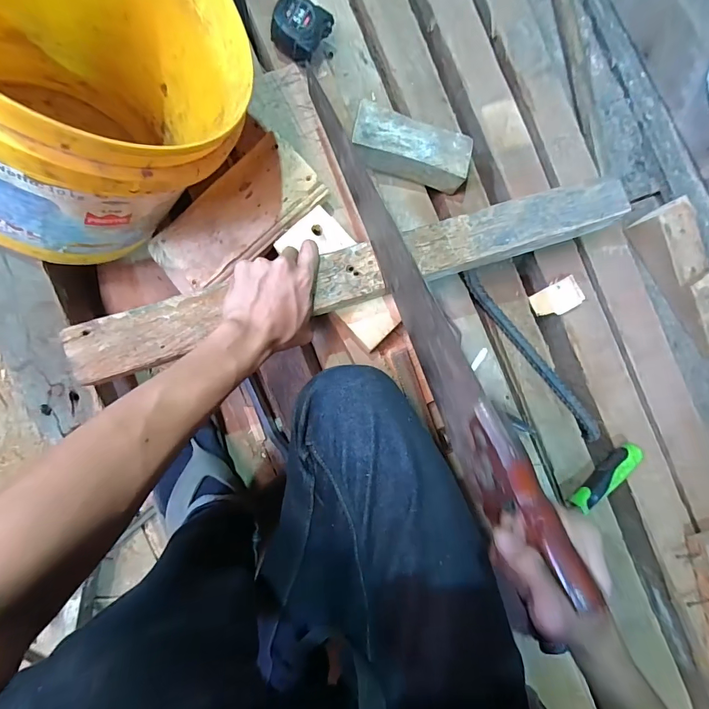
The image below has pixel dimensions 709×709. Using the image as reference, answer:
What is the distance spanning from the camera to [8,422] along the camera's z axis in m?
0.55

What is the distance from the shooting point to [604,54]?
30.51 inches

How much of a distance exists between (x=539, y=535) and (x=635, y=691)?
5.00 inches

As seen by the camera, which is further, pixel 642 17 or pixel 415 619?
pixel 642 17

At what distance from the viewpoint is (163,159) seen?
1.018 feet

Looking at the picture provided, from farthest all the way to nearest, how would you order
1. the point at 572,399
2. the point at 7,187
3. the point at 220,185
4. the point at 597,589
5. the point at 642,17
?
the point at 642,17 → the point at 572,399 → the point at 220,185 → the point at 7,187 → the point at 597,589

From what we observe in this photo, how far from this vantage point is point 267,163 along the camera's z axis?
461mm

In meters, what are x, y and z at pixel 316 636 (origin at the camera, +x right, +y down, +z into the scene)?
(-0.040, 0.297, 0.410)

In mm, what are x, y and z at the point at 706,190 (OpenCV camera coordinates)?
(700, -327, 773)

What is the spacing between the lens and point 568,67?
74.1cm

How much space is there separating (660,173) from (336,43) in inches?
26.26

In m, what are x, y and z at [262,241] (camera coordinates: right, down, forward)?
(-0.111, -0.137, 0.469)

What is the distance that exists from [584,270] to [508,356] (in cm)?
18.8

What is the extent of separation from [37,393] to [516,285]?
2.061 ft

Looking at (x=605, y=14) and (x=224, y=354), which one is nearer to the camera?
(x=224, y=354)

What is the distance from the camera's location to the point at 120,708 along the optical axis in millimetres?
141

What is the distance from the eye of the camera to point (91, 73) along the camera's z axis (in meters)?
0.47

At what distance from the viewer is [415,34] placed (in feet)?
1.88

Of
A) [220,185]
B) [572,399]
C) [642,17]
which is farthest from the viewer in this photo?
[642,17]

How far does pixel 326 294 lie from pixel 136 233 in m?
0.23

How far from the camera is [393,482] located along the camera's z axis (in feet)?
1.21

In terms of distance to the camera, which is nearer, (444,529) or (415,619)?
(415,619)

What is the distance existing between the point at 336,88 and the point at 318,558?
0.61 meters
